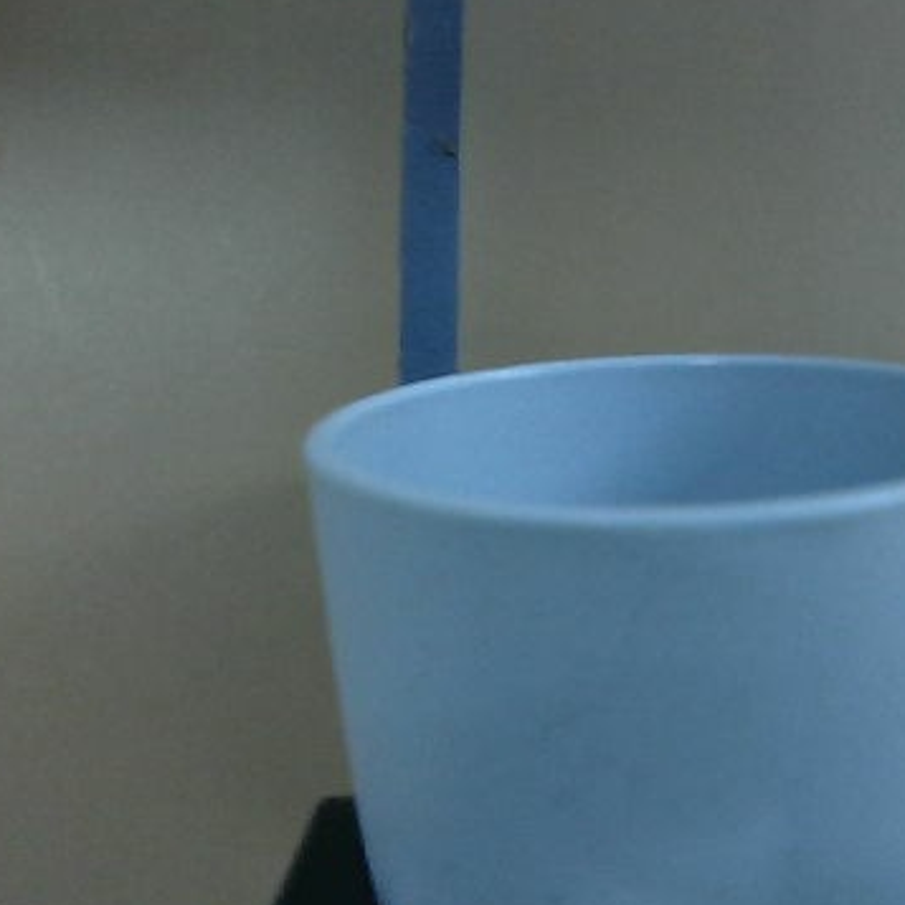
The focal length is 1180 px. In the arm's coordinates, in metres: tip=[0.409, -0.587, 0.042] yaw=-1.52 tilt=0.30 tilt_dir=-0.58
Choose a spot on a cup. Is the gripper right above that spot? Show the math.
Cup: at (678, 667)
Spot straight below the gripper: (667, 837)
Offset right in the picture ≈ -0.007 m
Offset up in the picture ≈ 0.025 m
Picture right, in the arm's axes = (cos(yaw), sin(yaw)) = (cos(-1.52), sin(-1.52)) = (0.051, -0.999)
Picture up, in the arm's axes = (-sin(yaw), cos(yaw)) = (0.999, 0.051)
Move = offset right × picture right + offset up × picture up = -0.007 × (0.051, -0.999) + 0.025 × (0.999, 0.051) = (0.025, 0.008) m
New position = tip + move = (0.409, -0.587) + (0.025, 0.008) = (0.434, -0.579) m
Distance to move = √(0.025² + 0.008²) = 0.026 m
Lined up (within 0.02 m)? 0.026 ≥ 0.02, so no
